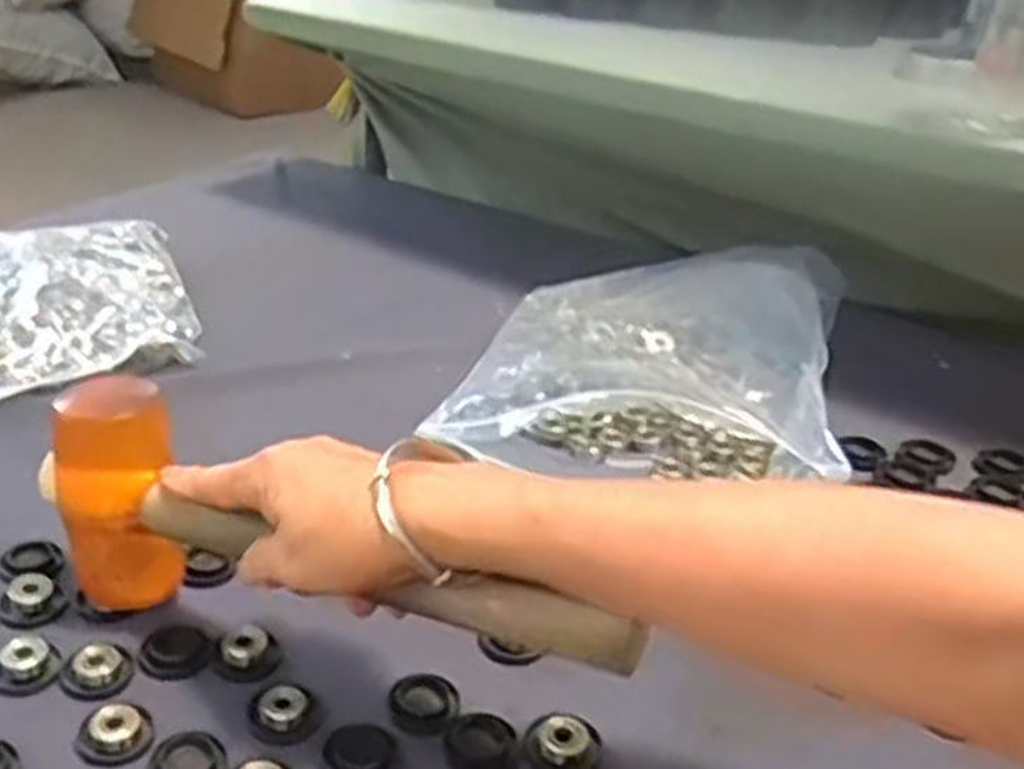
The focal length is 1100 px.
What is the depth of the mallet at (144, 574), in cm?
48.7
